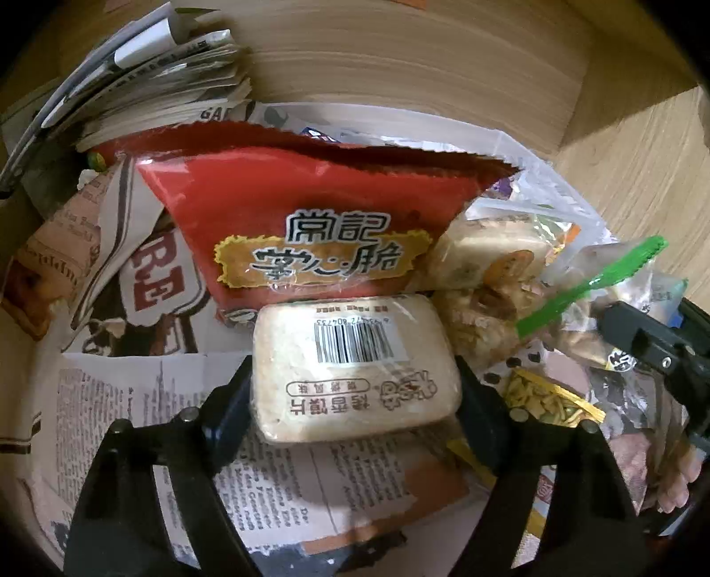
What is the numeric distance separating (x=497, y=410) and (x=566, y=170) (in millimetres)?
497

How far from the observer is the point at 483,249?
0.356 feet

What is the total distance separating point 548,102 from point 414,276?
1.483ft

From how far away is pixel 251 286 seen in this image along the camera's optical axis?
3.29 inches

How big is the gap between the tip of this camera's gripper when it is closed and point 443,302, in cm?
5.2

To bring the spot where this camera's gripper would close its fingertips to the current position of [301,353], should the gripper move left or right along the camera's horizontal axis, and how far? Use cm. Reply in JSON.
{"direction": "left", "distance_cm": 1.8}

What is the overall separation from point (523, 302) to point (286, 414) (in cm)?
13.1

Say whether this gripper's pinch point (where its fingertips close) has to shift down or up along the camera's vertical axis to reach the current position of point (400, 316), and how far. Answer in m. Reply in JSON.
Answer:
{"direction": "up", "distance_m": 0.023}

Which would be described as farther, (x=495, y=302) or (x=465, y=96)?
(x=465, y=96)

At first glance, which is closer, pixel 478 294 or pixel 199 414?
pixel 199 414

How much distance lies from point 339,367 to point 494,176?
7.6 centimetres

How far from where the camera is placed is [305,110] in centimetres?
20.2

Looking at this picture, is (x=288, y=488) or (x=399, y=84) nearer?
(x=288, y=488)

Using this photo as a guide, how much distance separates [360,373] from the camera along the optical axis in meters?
0.090

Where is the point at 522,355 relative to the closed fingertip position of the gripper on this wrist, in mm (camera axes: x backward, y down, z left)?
(-11, 8, -104)

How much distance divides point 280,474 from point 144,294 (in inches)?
5.32

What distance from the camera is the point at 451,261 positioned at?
0.363 feet

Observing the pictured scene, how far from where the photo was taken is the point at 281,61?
21.4 centimetres

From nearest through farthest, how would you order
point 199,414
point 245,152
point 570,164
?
1. point 245,152
2. point 199,414
3. point 570,164

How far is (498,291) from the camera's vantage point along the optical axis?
0.134 m

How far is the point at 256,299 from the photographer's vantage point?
92 millimetres

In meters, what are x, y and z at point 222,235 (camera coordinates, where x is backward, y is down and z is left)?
(-0.062, -0.013, 0.033)

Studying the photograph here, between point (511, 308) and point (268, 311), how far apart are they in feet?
0.393

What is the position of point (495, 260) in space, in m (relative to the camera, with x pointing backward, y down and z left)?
(-0.116, -0.012, -0.066)

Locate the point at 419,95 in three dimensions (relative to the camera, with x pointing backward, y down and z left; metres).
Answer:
(-0.277, -0.243, -0.082)

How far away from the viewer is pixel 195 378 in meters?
0.110

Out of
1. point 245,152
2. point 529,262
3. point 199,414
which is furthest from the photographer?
point 529,262
